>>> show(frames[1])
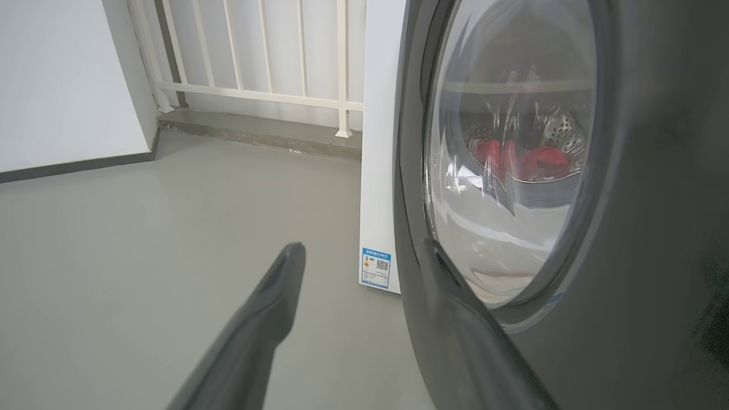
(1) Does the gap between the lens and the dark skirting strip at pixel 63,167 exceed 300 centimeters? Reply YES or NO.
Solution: NO.
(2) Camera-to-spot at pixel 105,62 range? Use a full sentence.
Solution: In camera coordinates, the spot at pixel 105,62 has a depth of 109 centimeters.
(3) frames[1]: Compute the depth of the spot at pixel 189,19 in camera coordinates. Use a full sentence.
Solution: The spot at pixel 189,19 sits 137 centimeters from the camera.
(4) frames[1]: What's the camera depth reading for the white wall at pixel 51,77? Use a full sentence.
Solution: The white wall at pixel 51,77 sits 104 centimeters from the camera.
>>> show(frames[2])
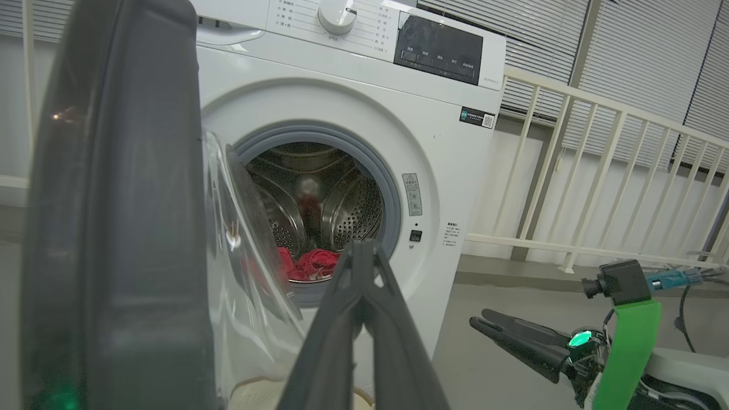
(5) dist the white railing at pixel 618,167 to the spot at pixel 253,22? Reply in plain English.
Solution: Straight-line distance, the white railing at pixel 618,167 to the spot at pixel 253,22: 186 centimeters.
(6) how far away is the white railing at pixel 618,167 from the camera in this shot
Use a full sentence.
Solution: Measured from the camera, the white railing at pixel 618,167 is 150 centimeters away.
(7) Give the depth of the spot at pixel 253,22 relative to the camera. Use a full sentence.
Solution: The spot at pixel 253,22 is at a depth of 40 centimeters.
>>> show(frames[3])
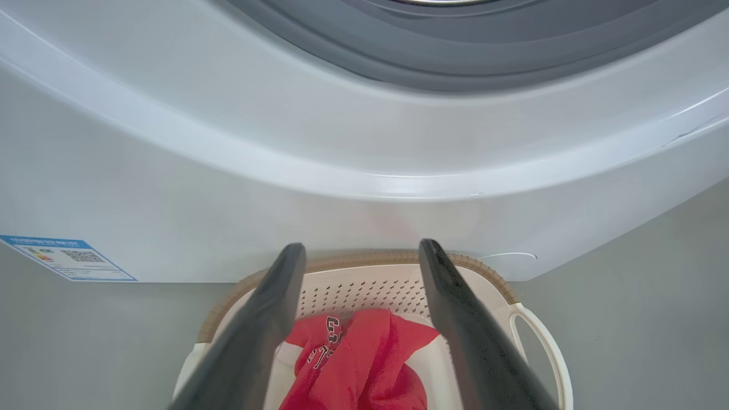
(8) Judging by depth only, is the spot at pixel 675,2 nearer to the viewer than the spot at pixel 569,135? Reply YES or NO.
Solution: YES.
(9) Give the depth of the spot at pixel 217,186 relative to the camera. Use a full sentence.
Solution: From the viewpoint of this photo, the spot at pixel 217,186 is 18 centimeters away.
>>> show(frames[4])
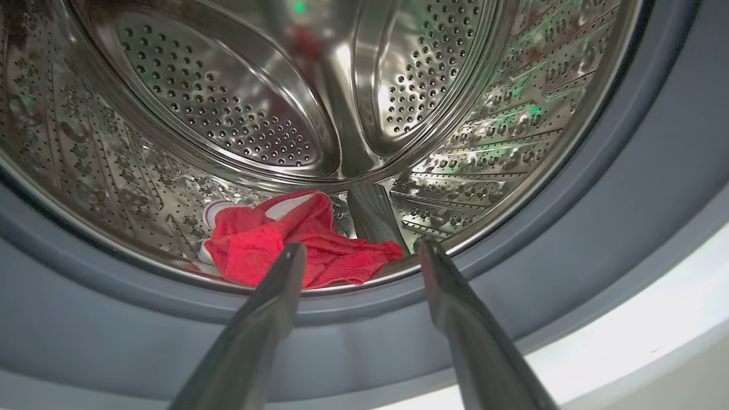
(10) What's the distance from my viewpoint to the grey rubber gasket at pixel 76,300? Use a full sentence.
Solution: The grey rubber gasket at pixel 76,300 has a depth from the camera of 14 centimeters.
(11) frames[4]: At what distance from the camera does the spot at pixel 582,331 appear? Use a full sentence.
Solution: The spot at pixel 582,331 appears at a camera distance of 14 centimeters.
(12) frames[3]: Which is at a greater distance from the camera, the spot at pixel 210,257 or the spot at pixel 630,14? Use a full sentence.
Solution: Out of the spot at pixel 210,257 and the spot at pixel 630,14, the one further from the camera is the spot at pixel 210,257.
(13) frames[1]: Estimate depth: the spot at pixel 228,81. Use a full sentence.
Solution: Measured from the camera, the spot at pixel 228,81 is 149 centimeters away.
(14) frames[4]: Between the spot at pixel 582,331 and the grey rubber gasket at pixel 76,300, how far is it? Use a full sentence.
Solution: The estimated distance from the spot at pixel 582,331 to the grey rubber gasket at pixel 76,300 is 25 centimeters.
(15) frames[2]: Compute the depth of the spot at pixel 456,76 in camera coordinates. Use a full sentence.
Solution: The spot at pixel 456,76 is at a depth of 48 centimeters.
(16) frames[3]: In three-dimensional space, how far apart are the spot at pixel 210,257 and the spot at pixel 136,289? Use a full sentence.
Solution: From the spot at pixel 210,257 to the spot at pixel 136,289 it is 15 centimeters.
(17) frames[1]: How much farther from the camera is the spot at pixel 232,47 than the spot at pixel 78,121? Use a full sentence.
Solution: Seen from the camera, the spot at pixel 232,47 lies further off than the spot at pixel 78,121 by about 21 centimeters.
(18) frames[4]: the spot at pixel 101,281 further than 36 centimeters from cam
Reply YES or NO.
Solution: NO.
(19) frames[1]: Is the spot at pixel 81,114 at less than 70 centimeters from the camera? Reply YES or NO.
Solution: NO.
